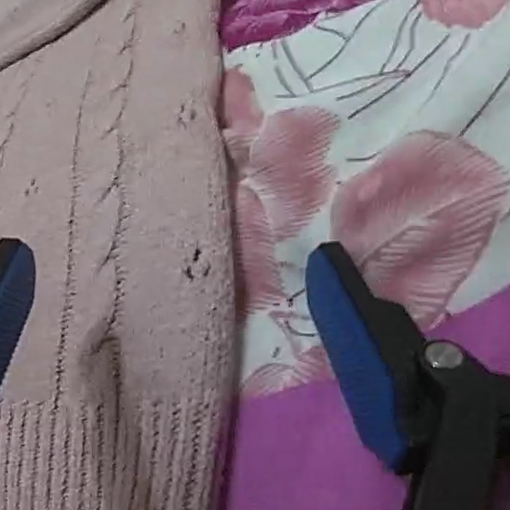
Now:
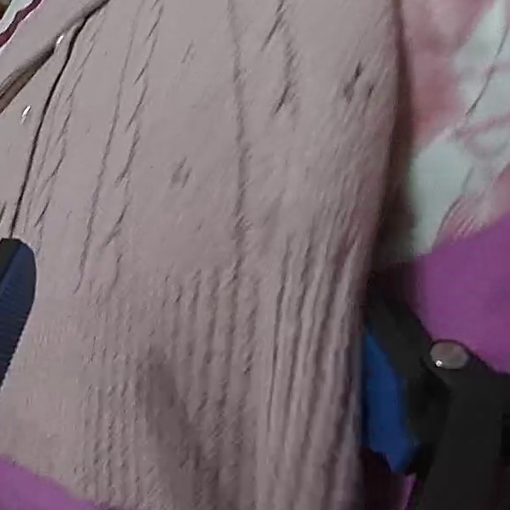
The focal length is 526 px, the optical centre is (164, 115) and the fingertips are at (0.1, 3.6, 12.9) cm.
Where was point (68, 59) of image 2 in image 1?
out of view
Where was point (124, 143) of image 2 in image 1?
out of view
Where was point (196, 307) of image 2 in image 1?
[22, 432]
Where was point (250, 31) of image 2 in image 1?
[90, 180]
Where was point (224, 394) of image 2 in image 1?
[47, 508]
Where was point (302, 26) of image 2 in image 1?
[137, 191]
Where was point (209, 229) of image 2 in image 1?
[35, 364]
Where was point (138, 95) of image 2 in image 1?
out of view
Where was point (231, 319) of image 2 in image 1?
[49, 447]
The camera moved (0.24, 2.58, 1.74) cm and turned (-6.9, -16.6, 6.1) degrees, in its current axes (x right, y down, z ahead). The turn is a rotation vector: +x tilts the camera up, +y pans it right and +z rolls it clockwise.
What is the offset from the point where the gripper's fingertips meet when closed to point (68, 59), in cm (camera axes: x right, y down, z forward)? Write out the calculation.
Match in image 1: out of view, so can't triangulate
Depth ≈ 32.0 cm
Right of the camera = (x - centre x) * depth / focal length = (68 - 164) * 32.0 / 526 = -5.8 cm
Down from the camera = (y - centre y) * depth / focal length = (59 - 115) * 32.0 / 526 = -3.4 cm
Offset = (right, down, depth) - fingertips = (-5.8, -3.4, 32.0) - (0.1, 3.6, 12.9) = (-5.9, -7.0, 19.1) cm
Between the fingers? no
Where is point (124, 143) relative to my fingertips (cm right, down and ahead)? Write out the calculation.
Match in image 1: out of view, so can't triangulate
Depth ≈ 19.4 cm
Right of the camera = (x - centre x) * depth / focal length = (124 - 164) * 19.4 / 526 = -1.5 cm
Down from the camera = (y - centre y) * depth / focal length = (143 - 115) * 19.4 / 526 = 1.0 cm
Offset = (right, down, depth) - fingertips = (-1.5, 1.0, 19.4) - (0.1, 3.6, 12.9) = (-1.6, -2.6, 6.5) cm
Between the fingers? no
